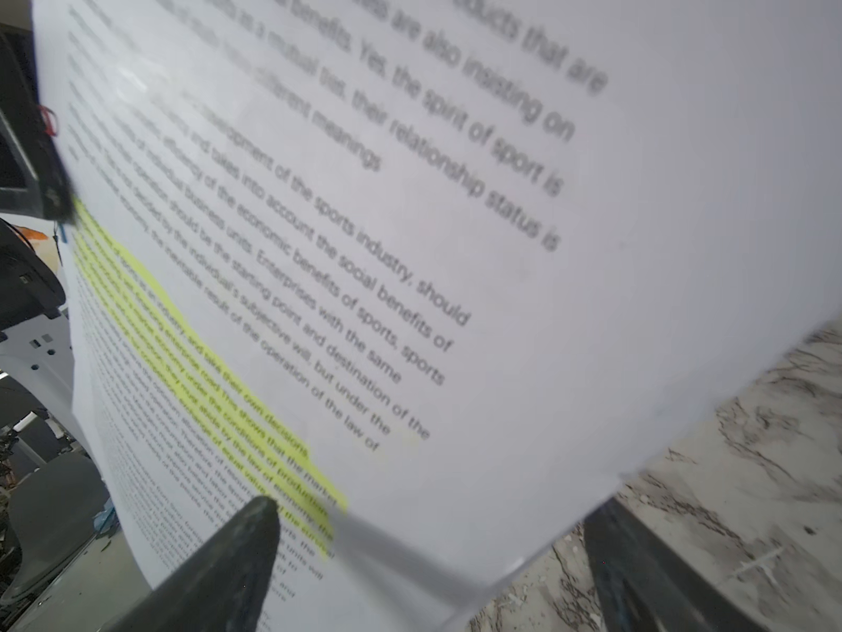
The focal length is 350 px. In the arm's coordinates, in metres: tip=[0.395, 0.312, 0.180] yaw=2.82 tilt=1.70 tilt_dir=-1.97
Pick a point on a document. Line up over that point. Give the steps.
Document: at (448, 238)
Going straight down, the gripper lands at: (423, 515)
Error right in the image: about 0.036 m
Error up in the image: about -0.012 m, ignoring height (the point only appears above the landing spot because of the viewpoint)
Image right, in the arm's axes = (cos(yaw), sin(yaw)) = (cos(2.82), sin(2.82)) = (-0.949, 0.316)
Image up, in the arm's axes = (-sin(yaw), cos(yaw)) = (-0.316, -0.949)
Move = error right * image right + error up * image up = 0.036 * (-0.949, 0.316) + (-0.012) * (-0.316, -0.949) = (-0.030, 0.023) m
New position = tip + move = (0.395, 0.312) + (-0.030, 0.023) = (0.365, 0.335) m
Distance to move = sqrt((-0.030)^2 + 0.023^2) = 0.038 m
Lined up already (within 0.02 m)? 0.038 >= 0.02, so no
